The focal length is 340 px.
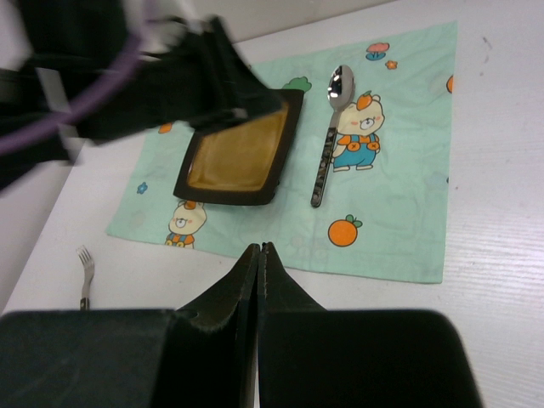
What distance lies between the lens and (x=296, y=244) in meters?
0.424

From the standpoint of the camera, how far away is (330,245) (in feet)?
1.315

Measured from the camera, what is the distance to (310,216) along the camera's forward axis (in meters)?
0.430

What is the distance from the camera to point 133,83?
258mm

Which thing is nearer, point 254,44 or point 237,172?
point 237,172

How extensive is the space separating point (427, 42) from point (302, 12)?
0.232 meters

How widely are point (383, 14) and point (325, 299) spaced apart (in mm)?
437

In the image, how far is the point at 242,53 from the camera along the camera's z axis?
649 mm

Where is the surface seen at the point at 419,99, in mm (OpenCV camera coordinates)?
(184, -135, 421)

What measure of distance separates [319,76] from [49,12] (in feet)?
1.273

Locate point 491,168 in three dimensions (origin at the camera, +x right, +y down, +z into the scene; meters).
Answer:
(0.229, -0.040, 0.349)

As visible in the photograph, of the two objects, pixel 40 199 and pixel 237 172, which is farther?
pixel 40 199

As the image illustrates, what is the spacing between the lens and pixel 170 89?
280mm

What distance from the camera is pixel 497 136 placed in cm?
35.9

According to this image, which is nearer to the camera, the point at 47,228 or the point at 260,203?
the point at 260,203

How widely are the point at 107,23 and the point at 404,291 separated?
13.60 inches

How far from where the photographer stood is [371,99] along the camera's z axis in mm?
455

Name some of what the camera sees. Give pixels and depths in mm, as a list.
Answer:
- plate (238, 157): 528 mm
- placemat (399, 170): 396 mm
- dinner table (510, 255): 311 mm
- fork (87, 272): 604 mm
- spoon (327, 144): 454 mm
